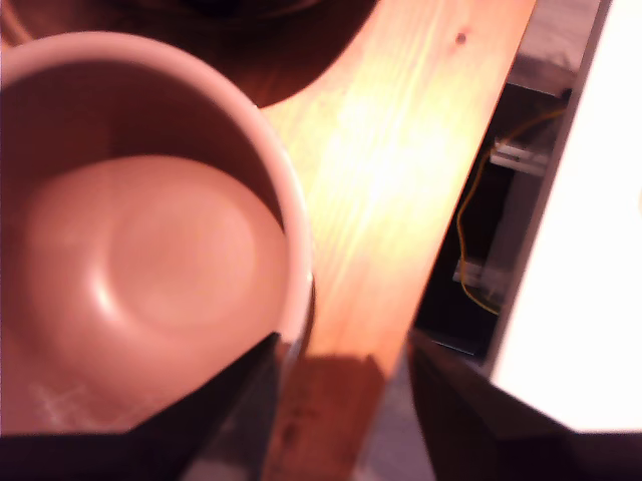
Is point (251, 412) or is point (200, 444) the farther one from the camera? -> Point (251, 412).
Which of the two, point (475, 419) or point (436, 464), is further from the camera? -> Point (436, 464).
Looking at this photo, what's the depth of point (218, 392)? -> Approximately 9.5 centimeters.
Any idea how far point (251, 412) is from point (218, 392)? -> Approximately 1.1 centimeters.
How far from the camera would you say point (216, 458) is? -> Approximately 8.3 centimeters.
